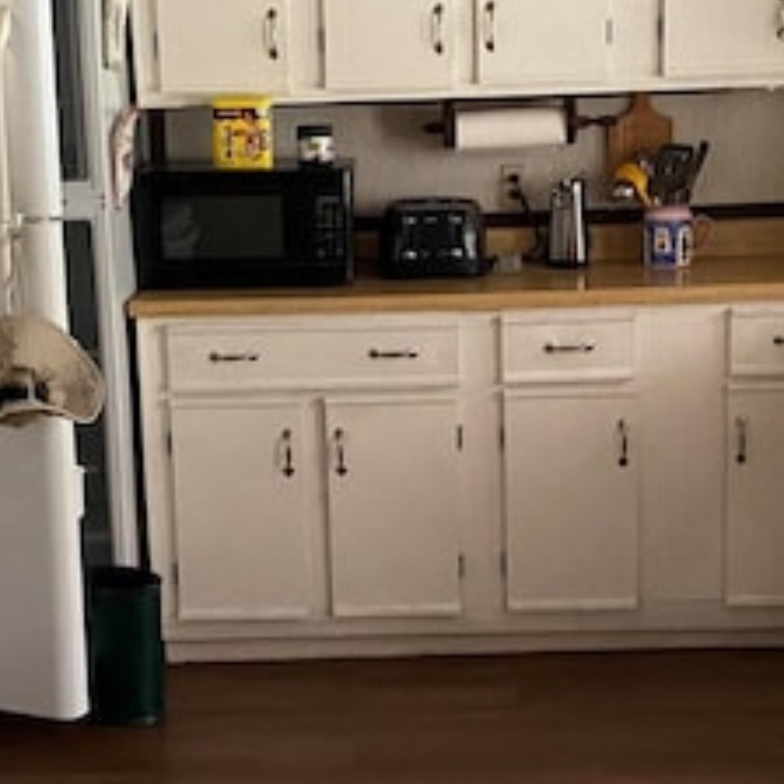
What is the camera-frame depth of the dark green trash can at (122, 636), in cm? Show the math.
Edge pixels: (122, 565), (131, 726)
Actual size parallel to the image plane ≈ 37.2 cm
Size in the image = sqrt((131 - 122)^2 + (726 - 565)^2) = 161 px
Focal length ≈ 1640 px
Distance = focal length * actual size / size in the image = 1640 * 37.2 / 161 = 378.9 cm
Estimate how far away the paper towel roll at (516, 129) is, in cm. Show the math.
Edge pixels: (446, 129), (570, 124)
Actual size parallel to the image plane ≈ 32.7 cm
Size in the image = sqrt((570 - 446)^2 + (129 - 124)^2) = 124 px
Distance = focal length * actual size / size in the image = 1640 * 32.7 / 124 = 432.5 cm
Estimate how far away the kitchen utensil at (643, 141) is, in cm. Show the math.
Edge pixels: (605, 167), (668, 115)
Actual size parallel to the image plane ≈ 22.1 cm
Size in the image = sqrt((668 - 605)^2 + (167 - 115)^2) = 82 px
Distance = focal length * actual size / size in the image = 1640 * 22.1 / 82 = 442.0 cm
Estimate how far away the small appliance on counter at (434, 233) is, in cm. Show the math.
Edge pixels: (378, 239), (487, 239)
Actual size parallel to the image plane ≈ 27.9 cm
Size in the image = 487 - 378 = 109 px
Distance = focal length * actual size / size in the image = 1640 * 27.9 / 109 = 419.8 cm
